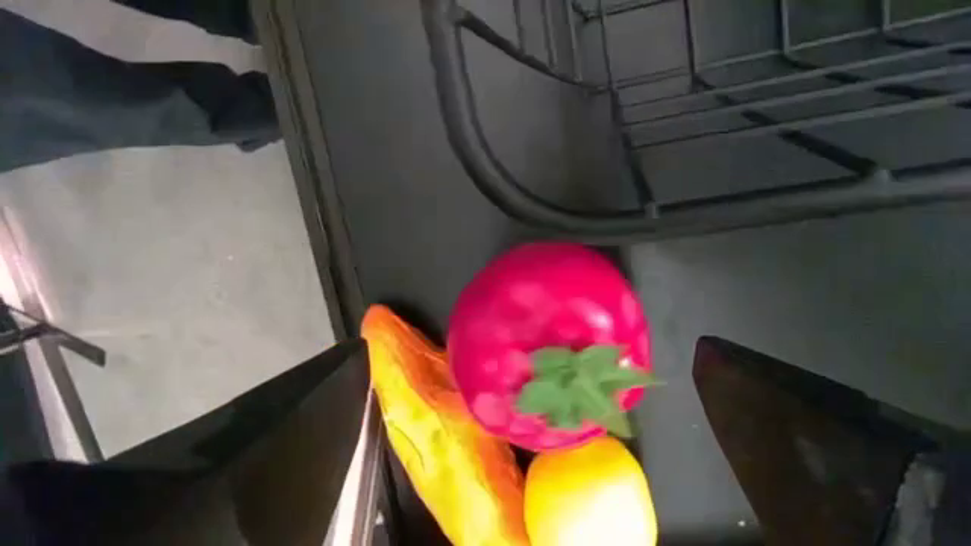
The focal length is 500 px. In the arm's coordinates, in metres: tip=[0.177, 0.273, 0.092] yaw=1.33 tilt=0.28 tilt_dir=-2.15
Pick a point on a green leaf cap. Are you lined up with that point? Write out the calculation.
Green leaf cap: at (577, 385)
Spot straight below the gripper: (566, 300)
Offset right in the picture: about 0.005 m
Offset up in the picture: about -0.024 m
Picture right, in the arm's axes = (cos(yaw), sin(yaw)) = (cos(1.33), sin(1.33)) = (0.238, 0.971)
Picture up, in the arm's axes = (-sin(yaw), cos(yaw)) = (-0.971, 0.238)
Move = offset right * picture right + offset up * picture up = 0.005 * (0.238, 0.971) + (-0.024) * (-0.971, 0.238) = (0.024, -0.001) m
New position = tip + move = (0.177, 0.273) + (0.024, -0.001) = (0.201, 0.272) m
Distance to move = sqrt(0.024^2 + (-0.001)^2) = 0.024 m
Lined up (within 0.02 m)? 0.024 >= 0.02, so no
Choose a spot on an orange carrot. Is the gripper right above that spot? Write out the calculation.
Orange carrot: at (433, 442)
Spot straight below the gripper: (566, 300)
Offset right in the picture: about -0.054 m
Offset up in the picture: about -0.071 m
Picture right, in the arm's axes = (cos(yaw), sin(yaw)) = (cos(1.33), sin(1.33)) = (0.238, 0.971)
Picture up, in the arm's axes = (-sin(yaw), cos(yaw)) = (-0.971, 0.238)
Move = offset right * picture right + offset up * picture up = -0.054 * (0.238, 0.971) + (-0.071) * (-0.971, 0.238) = (0.056, -0.069) m
New position = tip + move = (0.177, 0.273) + (0.056, -0.069) = (0.233, 0.204) m
Distance to move = sqrt(0.056^2 + (-0.069)^2) = 0.089 m
Lined up (within 0.02 m)? 0.089 >= 0.02, so no
